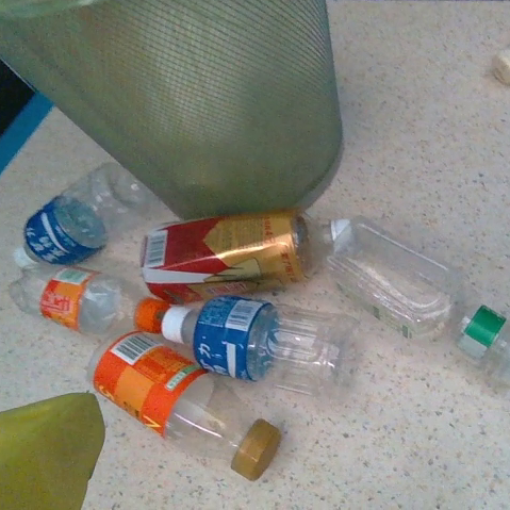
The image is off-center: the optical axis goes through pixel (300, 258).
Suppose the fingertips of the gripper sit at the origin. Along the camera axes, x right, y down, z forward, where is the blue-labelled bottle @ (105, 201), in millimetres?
(-198, -92, 327)
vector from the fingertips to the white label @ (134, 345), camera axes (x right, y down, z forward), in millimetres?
(-133, 34, 237)
